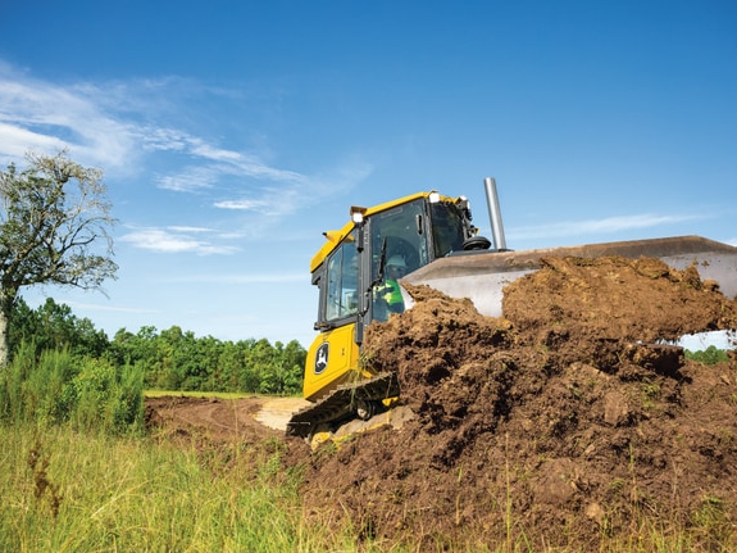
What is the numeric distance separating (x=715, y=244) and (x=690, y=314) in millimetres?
787

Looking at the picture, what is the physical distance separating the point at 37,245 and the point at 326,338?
72.3 feet

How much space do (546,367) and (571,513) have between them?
3.12 feet

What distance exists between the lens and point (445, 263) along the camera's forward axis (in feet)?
15.4

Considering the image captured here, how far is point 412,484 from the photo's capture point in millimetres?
3865

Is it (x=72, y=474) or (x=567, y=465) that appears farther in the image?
(x=72, y=474)

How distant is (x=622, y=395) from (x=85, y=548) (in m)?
3.67

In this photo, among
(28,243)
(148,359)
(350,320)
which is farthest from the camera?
(148,359)

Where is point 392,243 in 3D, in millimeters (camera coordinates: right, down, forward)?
(291, -387, 6466)

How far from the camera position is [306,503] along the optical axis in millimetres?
4396

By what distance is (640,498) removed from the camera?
328cm

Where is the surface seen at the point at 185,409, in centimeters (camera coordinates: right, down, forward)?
(-569, 416, 1756)

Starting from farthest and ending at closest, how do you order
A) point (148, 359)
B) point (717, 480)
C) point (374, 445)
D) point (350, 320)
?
1. point (148, 359)
2. point (350, 320)
3. point (374, 445)
4. point (717, 480)

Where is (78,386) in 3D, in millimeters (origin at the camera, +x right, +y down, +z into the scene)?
(-5681, 2171, 11173)

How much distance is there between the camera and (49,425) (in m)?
8.14

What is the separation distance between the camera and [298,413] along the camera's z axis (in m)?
7.03

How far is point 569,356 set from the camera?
12.5ft

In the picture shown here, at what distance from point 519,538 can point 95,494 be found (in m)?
3.22

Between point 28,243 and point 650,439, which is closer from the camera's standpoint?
point 650,439

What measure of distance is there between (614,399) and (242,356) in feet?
114

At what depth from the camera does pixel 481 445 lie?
12.3ft

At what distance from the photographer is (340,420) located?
22.9 ft

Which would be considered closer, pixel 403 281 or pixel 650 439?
pixel 650 439
